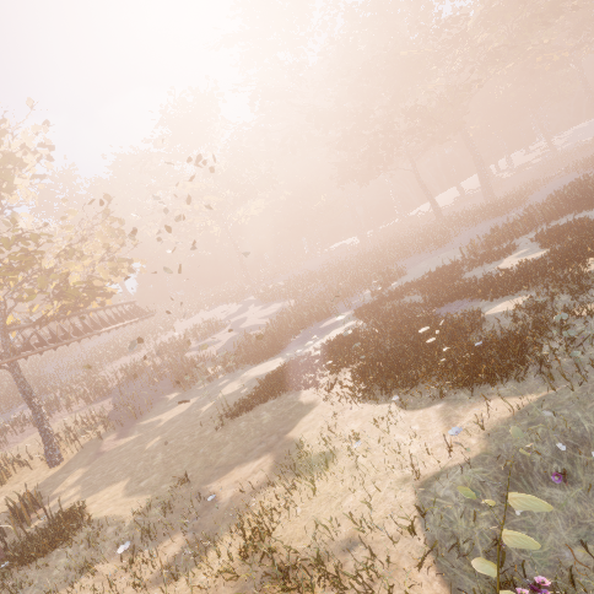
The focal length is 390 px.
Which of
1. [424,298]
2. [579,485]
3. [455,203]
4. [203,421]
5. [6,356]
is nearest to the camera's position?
[579,485]

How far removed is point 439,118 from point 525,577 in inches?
1893

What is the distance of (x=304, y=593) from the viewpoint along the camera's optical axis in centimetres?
594

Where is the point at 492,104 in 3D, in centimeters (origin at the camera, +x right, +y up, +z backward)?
(3194, 3151, -6571)

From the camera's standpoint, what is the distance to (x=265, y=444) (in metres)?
12.4

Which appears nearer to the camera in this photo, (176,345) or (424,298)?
(424,298)

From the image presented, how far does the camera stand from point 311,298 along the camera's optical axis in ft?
122

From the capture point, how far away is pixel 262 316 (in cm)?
3806

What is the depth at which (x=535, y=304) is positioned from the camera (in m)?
11.4

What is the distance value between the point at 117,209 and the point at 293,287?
179 feet

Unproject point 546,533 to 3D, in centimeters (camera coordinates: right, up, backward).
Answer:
(370, -352, -609)

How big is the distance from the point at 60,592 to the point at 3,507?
13.3m

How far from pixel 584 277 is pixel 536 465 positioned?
8.16m

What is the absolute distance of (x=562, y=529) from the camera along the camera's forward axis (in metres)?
6.05

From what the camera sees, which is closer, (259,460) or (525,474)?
(525,474)

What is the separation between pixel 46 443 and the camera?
70.3 feet

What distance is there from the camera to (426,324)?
14.7m

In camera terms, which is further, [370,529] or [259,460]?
[259,460]

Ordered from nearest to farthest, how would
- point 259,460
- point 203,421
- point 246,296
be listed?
point 259,460
point 203,421
point 246,296

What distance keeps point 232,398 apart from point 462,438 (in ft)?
43.3

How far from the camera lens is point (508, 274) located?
635 inches

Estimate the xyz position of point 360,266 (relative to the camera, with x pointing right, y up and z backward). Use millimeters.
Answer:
(6099, 2942, -38814)

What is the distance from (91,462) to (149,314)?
51.2ft
